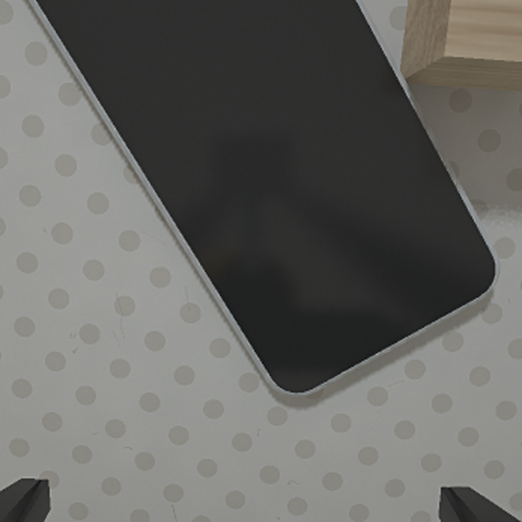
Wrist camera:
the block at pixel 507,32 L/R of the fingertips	right
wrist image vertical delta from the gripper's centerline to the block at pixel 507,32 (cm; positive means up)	11.1
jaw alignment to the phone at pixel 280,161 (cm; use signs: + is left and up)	-1.0, 8.2
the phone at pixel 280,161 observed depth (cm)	14.5
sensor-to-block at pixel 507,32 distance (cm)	11.2
